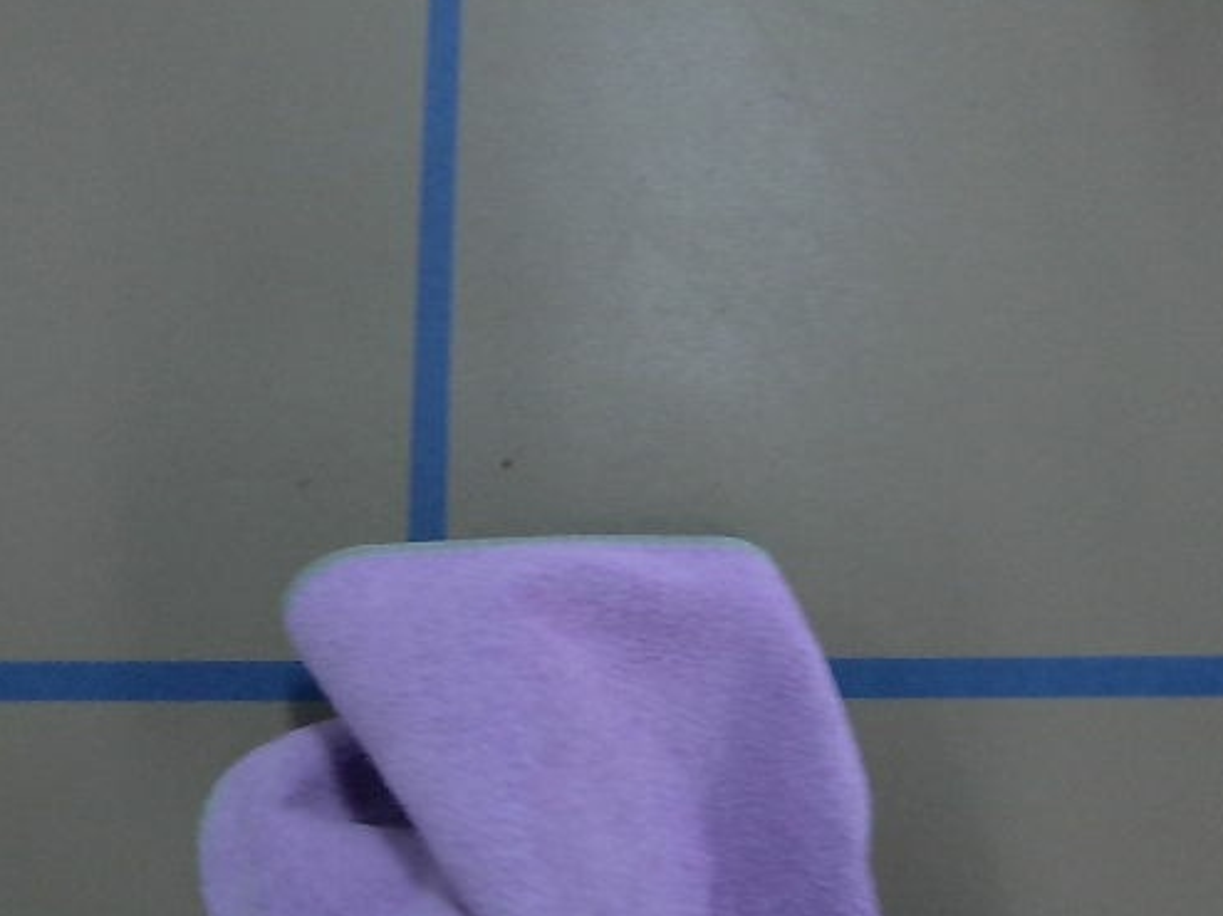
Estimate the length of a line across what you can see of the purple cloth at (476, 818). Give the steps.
True size ~ 14.8 cm
Endpoints: (206, 818), (867, 818)
Apparent size = 867 - 206 = 661 px
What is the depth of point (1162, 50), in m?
0.333
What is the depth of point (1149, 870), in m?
0.272
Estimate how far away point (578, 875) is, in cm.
20.7
